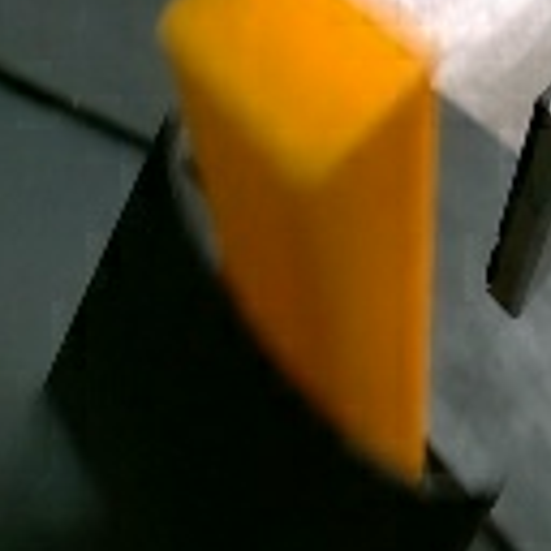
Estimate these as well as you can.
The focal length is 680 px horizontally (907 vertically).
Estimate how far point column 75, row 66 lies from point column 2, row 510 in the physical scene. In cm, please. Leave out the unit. 29.8
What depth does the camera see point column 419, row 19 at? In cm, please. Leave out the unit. 68.2
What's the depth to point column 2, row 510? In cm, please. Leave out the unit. 16.6
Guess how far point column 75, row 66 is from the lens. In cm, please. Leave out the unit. 42.2
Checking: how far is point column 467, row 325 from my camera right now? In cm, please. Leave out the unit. 41.6
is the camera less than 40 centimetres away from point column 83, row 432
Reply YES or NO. YES
